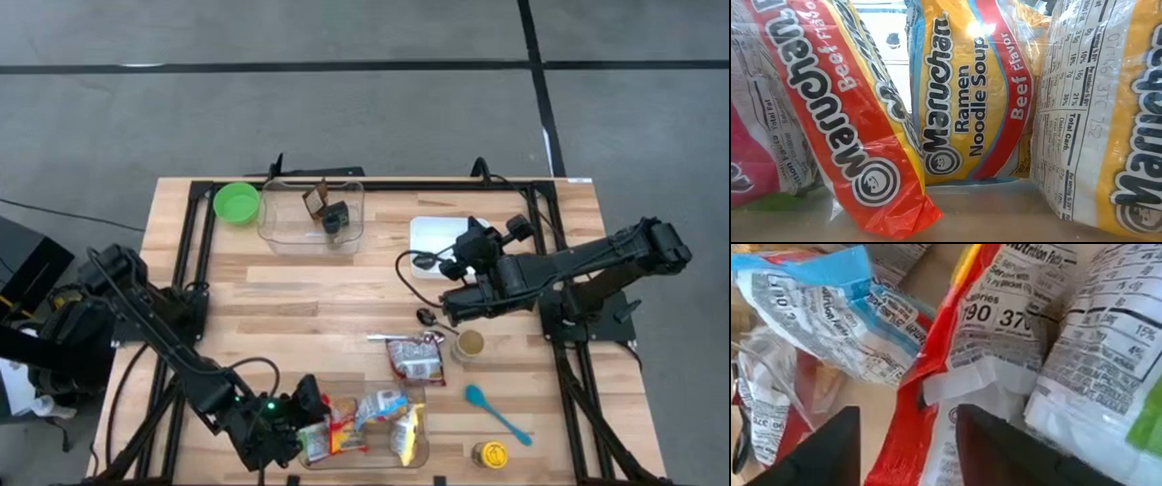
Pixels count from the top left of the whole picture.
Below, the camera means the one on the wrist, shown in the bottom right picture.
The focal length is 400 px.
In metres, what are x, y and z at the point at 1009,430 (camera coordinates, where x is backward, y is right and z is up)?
(-0.093, 0.013, -0.014)

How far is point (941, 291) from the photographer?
267 mm

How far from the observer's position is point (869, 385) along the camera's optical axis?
29.8cm

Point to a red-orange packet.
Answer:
[999, 351]

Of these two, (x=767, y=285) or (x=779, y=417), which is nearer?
(x=767, y=285)

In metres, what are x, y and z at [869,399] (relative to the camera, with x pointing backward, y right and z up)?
(-0.298, -0.058, -0.026)

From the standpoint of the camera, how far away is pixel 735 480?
1.331ft

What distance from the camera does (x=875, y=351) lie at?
173mm

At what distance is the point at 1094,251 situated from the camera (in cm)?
21.5

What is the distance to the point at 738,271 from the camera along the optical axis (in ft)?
0.546

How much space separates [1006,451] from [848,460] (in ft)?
0.102

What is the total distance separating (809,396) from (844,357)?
117mm

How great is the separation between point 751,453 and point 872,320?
12.12 inches

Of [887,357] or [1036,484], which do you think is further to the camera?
[887,357]

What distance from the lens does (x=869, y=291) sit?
5.93 inches

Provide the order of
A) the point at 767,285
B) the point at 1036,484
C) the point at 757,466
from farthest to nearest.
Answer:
1. the point at 757,466
2. the point at 767,285
3. the point at 1036,484

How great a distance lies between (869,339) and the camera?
6.49 inches
